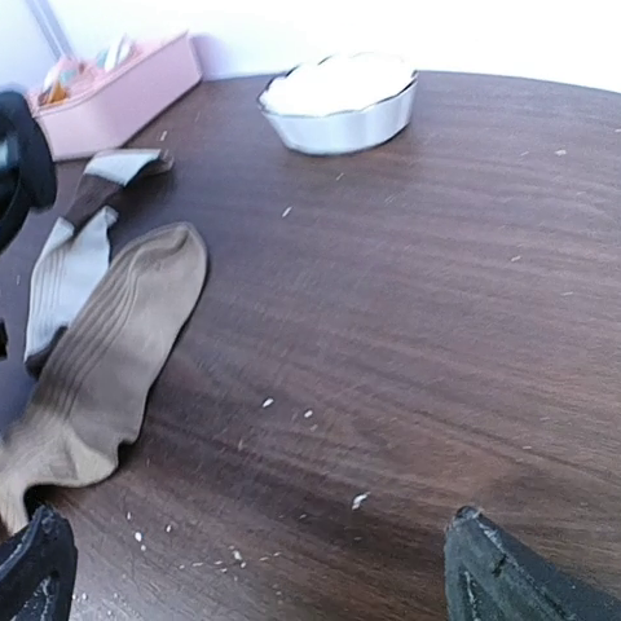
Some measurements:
Query: Would a small pan to the left move the tan sock at (x=84, y=410) closer to the edge of the picture?
Result: No.
Query: Is the tan sock at (x=84, y=410) in the direction the gripper goes when it moves left in the camera image?
Result: Yes.
